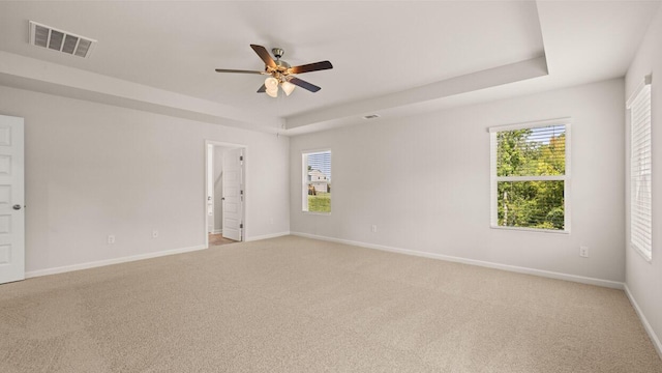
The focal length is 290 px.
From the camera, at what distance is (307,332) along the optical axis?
239cm

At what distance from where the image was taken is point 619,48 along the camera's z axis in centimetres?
270

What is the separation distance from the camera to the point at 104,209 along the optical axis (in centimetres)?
445

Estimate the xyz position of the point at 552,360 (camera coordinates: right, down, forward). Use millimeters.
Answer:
(1523, 1189, 2014)

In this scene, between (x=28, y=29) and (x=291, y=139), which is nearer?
(x=28, y=29)

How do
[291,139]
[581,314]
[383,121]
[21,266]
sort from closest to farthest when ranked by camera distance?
1. [581,314]
2. [21,266]
3. [383,121]
4. [291,139]

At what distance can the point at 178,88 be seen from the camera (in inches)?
175

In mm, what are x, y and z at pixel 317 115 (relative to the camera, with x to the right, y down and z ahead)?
(-273, -1385, 5734)

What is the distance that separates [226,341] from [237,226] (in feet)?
14.7

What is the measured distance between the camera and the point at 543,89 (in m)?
3.78

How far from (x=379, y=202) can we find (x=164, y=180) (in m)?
3.87

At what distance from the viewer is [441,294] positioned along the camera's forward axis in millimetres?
3221

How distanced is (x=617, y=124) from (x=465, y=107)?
1.73m

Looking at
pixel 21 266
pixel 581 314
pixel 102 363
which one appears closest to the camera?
pixel 102 363

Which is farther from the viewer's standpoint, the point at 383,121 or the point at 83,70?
the point at 383,121

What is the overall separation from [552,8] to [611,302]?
2.91 meters

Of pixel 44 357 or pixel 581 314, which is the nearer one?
pixel 44 357

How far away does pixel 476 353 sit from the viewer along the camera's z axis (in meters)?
2.08

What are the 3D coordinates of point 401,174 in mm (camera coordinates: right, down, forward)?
(1272, -214, 5266)

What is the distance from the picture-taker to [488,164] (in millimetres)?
4297

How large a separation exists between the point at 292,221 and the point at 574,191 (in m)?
5.43

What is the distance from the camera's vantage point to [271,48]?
314 cm

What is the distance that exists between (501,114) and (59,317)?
5.56 m
